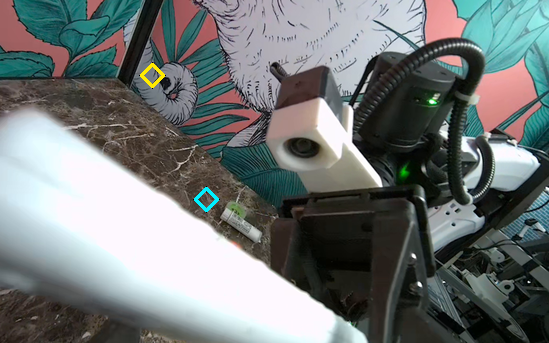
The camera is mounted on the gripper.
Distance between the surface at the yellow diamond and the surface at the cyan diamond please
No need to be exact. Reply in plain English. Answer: ~454 mm
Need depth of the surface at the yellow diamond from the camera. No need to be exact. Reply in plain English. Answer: Somewhere near 811 mm.
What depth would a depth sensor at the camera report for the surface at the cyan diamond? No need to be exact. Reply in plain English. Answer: Looks like 598 mm.
